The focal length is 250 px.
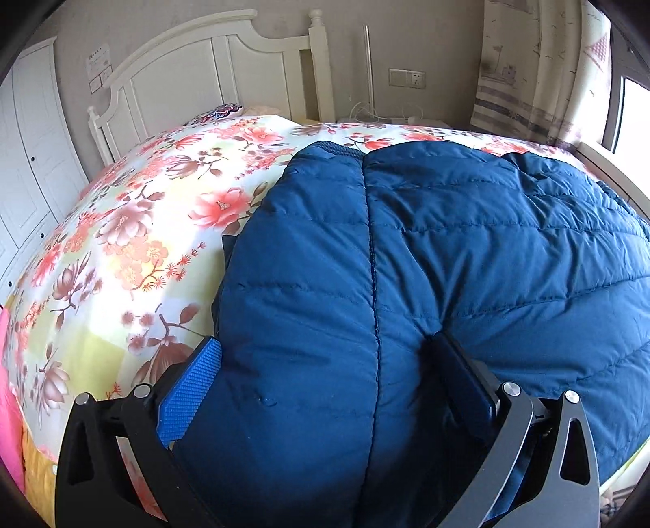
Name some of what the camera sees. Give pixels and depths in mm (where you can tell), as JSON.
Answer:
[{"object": "bed", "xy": [122, 244], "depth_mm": 183}, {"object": "blue quilted jacket", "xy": [447, 252], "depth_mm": 127}, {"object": "curtained window", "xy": [625, 105]}]

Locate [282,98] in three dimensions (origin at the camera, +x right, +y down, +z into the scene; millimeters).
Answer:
(-202, -771, 940)

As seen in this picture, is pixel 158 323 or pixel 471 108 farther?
pixel 471 108

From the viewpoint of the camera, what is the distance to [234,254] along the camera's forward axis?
131 mm

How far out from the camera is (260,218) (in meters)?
0.14

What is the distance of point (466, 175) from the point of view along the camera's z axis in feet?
0.52

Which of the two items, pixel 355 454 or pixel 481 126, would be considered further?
pixel 481 126

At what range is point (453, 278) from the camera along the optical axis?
0.394ft

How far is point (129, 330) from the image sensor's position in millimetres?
151

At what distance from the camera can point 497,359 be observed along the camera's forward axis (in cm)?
9.4

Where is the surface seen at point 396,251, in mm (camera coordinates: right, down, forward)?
(37, -9, 131)

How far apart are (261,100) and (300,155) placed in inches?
40.71

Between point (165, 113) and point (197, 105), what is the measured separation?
0.21 m

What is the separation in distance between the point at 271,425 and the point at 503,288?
0.13 metres

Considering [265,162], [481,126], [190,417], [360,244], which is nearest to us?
[190,417]

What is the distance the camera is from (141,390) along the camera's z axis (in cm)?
6.0

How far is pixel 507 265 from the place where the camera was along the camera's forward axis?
11.6cm

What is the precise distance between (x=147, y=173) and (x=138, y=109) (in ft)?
4.18
